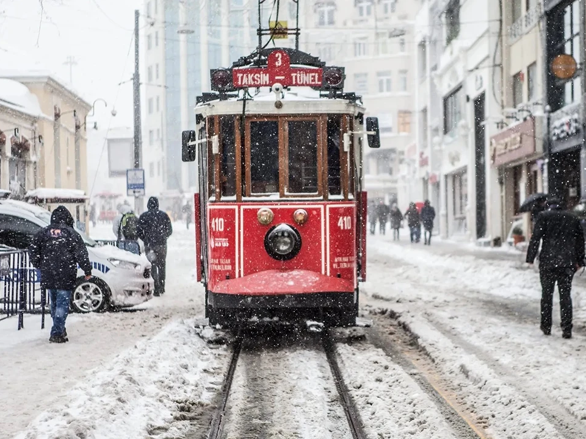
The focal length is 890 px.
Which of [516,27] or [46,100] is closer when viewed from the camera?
[516,27]

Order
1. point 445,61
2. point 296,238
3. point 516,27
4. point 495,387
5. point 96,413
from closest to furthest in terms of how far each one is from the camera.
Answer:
point 96,413 → point 495,387 → point 296,238 → point 516,27 → point 445,61

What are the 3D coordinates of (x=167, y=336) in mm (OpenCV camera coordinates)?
(-1486, 1394, 10647)

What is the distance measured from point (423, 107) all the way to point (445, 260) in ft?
87.9

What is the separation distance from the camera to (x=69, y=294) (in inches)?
451

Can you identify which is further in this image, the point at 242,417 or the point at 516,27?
the point at 516,27

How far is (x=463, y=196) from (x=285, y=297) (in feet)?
103

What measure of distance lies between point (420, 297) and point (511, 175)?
690 inches

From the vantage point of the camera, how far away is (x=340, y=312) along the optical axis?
10.9 metres

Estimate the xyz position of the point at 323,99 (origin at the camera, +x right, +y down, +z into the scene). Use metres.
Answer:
(0.37, -1.46, 10.77)

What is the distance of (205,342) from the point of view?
1094 centimetres

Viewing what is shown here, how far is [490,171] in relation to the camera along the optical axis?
112 feet

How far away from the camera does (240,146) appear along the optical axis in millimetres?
10796

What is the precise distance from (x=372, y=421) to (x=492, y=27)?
92.9 ft

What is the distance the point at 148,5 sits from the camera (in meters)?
63.5

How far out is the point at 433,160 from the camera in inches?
1875

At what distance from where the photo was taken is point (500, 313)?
13961 millimetres

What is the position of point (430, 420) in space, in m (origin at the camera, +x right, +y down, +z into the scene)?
(1.03, 1.51, 6.67)

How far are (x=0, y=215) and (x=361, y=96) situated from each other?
6.43m

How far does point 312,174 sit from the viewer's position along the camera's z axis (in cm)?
1072

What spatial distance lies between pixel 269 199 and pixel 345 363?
2360 millimetres

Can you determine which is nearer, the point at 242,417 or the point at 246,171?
the point at 242,417

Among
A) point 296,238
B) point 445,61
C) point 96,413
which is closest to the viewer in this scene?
point 96,413
